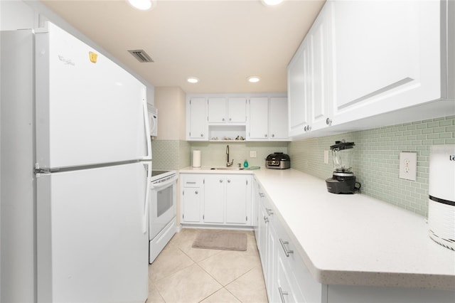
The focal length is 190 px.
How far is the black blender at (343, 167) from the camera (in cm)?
131.7
